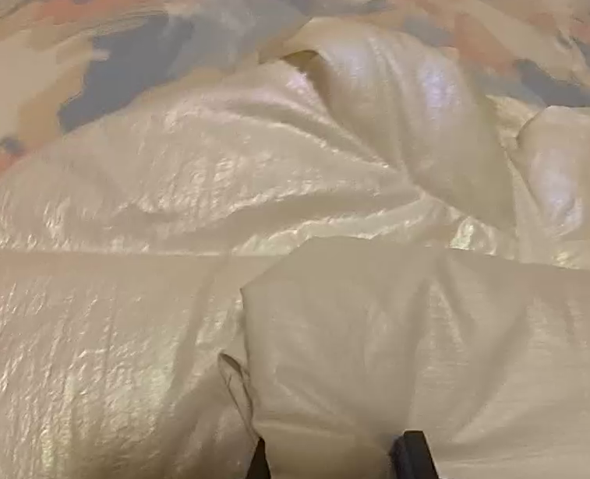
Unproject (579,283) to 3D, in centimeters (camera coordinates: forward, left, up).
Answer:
(17.5, -11.7, -1.5)

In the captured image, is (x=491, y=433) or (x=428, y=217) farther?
(x=428, y=217)

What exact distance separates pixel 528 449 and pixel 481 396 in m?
0.025

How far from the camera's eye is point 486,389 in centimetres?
13.9

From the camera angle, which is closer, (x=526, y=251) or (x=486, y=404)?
(x=486, y=404)

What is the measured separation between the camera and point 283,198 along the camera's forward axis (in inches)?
7.35

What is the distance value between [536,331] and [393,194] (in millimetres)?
81

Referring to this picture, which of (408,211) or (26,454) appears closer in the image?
(26,454)

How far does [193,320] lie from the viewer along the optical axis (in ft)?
0.506

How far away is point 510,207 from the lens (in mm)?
202

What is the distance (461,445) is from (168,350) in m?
0.095

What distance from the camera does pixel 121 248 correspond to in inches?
6.72

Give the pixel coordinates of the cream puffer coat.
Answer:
[83, 322]

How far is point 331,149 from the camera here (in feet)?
0.652

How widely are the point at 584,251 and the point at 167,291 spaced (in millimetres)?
179

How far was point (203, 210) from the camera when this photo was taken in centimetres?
17.9

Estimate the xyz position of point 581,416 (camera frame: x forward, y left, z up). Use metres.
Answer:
(0.140, -0.101, -0.060)

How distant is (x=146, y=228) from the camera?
174 millimetres
